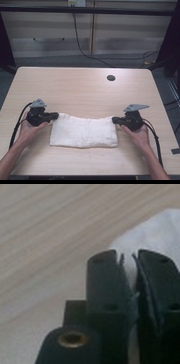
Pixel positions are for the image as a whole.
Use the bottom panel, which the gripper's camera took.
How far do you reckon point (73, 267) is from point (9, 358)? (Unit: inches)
1.8 in
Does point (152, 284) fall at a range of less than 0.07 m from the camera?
no
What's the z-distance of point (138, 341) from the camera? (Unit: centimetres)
9.5 cm
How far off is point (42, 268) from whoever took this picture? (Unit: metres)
0.155 m
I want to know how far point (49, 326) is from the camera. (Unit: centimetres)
14.2 cm
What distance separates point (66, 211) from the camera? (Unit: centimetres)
17.4 cm
